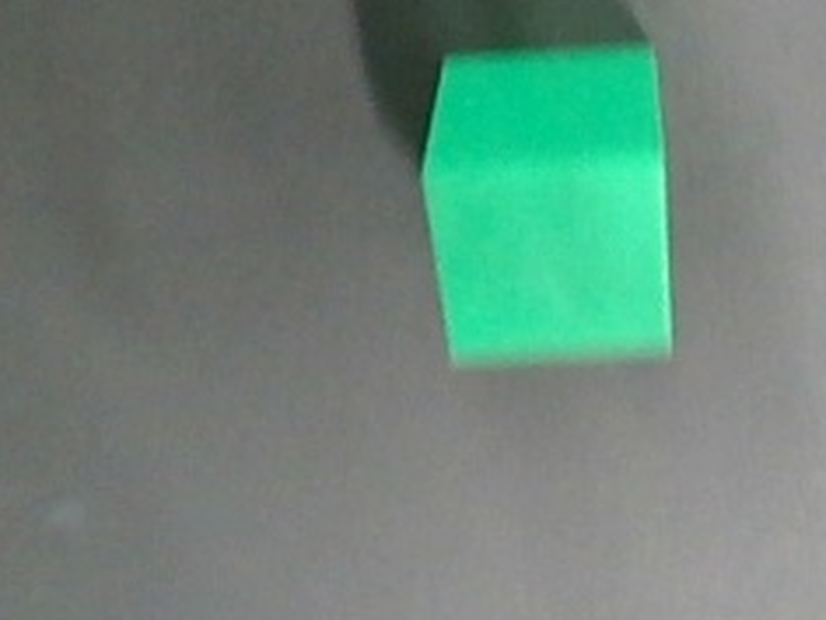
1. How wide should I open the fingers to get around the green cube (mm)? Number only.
34
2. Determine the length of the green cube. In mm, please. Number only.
49
